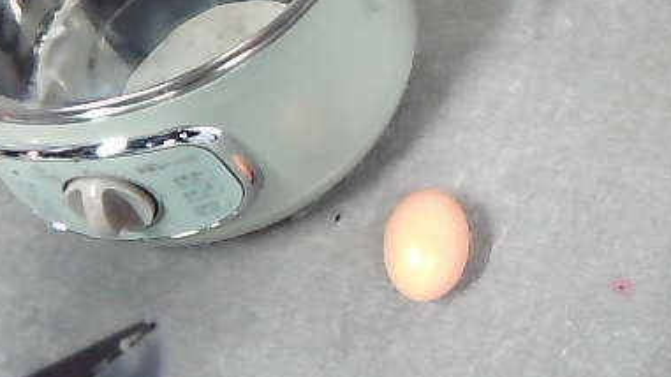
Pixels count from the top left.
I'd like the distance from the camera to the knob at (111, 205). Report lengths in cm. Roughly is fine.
I'd say 36 cm.
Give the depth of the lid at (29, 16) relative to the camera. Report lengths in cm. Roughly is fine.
44 cm from the camera.
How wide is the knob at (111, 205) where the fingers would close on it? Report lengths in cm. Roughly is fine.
Probably around 4 cm.
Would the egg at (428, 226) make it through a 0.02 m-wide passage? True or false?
false
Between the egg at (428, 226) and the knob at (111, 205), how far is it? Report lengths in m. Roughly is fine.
Around 0.15 m, point to point.
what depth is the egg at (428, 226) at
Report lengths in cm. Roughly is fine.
Somewhere near 39 cm.
